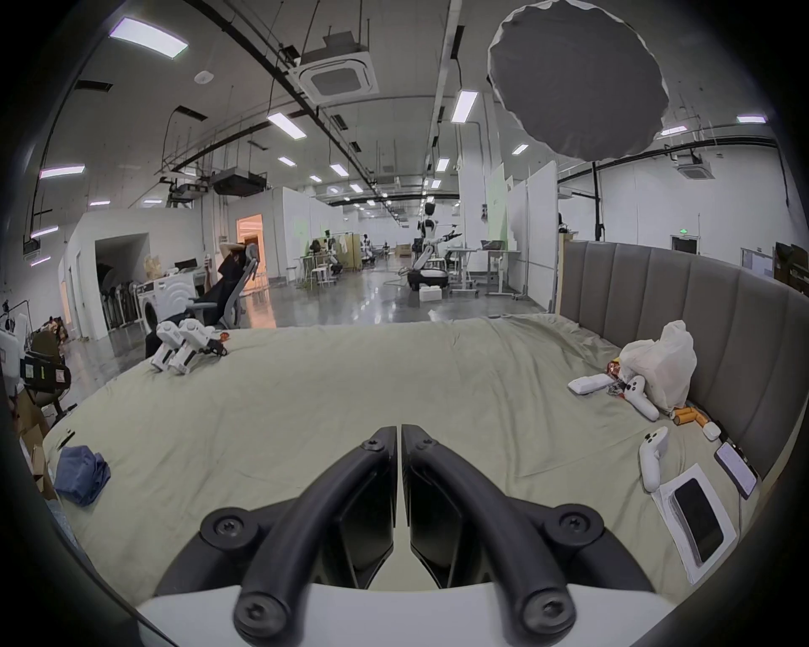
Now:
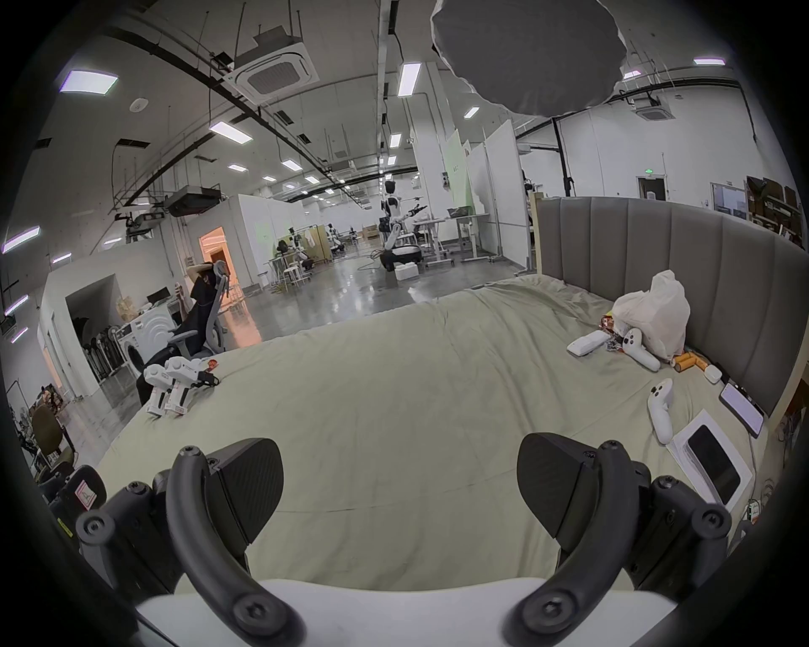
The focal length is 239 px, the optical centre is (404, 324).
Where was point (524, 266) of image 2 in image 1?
[546, 308]
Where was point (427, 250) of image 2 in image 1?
[454, 278]
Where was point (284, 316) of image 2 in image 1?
[303, 313]
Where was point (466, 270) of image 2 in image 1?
[488, 303]
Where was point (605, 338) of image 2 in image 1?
[608, 382]
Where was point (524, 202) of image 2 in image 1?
[556, 245]
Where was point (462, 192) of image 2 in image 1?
[497, 226]
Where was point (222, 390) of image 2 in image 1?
[228, 361]
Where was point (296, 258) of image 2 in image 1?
[327, 260]
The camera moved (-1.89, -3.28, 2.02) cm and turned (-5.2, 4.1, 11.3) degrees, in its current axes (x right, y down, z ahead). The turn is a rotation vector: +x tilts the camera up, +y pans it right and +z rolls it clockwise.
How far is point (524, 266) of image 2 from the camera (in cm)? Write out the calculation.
In image 1: (546, 308)
Lens distortion: too large to triangulate
Depth ≈ 257.2 cm
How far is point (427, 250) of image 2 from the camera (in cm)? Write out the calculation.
In image 1: (454, 278)
Lens distortion: small
With the camera's turn undone = (454, 278) rotated by (5.2, -4.1, -11.3) degrees = (425, 248)
Disparity in x = 425 - 427 = -2 px, too small to triangulate
Depth ≈ 457.6 cm
